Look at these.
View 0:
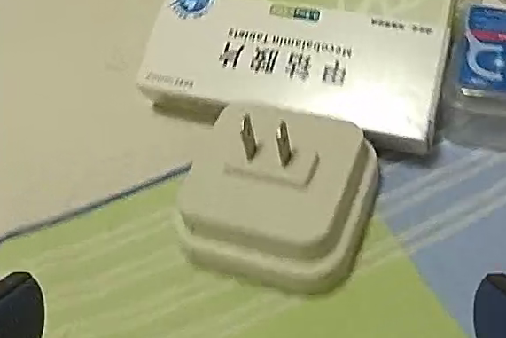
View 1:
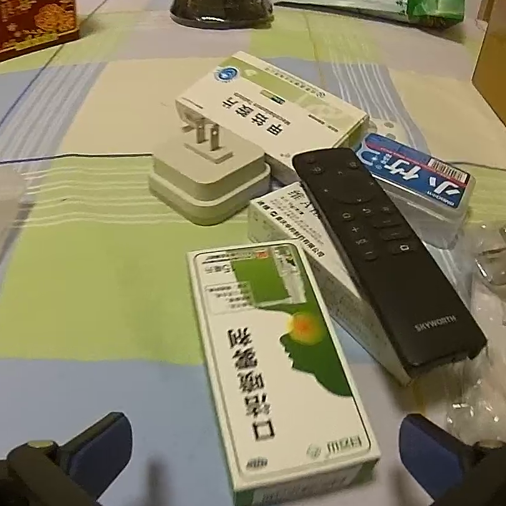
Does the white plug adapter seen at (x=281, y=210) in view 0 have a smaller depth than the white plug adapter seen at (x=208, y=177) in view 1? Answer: Yep
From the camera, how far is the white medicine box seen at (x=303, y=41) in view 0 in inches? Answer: 10.0 inches
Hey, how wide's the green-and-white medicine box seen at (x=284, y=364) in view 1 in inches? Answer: 2.1 inches
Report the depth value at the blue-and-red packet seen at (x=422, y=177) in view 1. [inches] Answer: 10.5 inches
